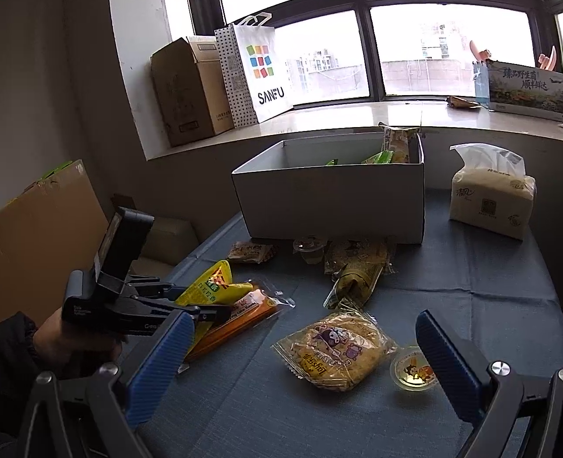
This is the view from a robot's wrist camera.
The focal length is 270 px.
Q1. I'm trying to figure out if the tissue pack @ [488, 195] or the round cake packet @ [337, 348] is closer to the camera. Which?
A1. The round cake packet

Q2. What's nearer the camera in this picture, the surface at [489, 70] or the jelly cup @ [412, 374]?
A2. The jelly cup @ [412, 374]

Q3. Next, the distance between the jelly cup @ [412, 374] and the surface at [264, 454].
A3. 140 millimeters

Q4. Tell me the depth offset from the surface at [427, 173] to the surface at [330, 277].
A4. -145 millimeters

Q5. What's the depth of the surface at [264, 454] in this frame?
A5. 162 millimeters

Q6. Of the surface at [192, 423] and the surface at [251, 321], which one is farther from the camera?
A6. The surface at [251, 321]

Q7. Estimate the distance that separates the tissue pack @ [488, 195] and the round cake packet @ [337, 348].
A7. 304 millimeters

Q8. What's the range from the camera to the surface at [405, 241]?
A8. 355 millimeters

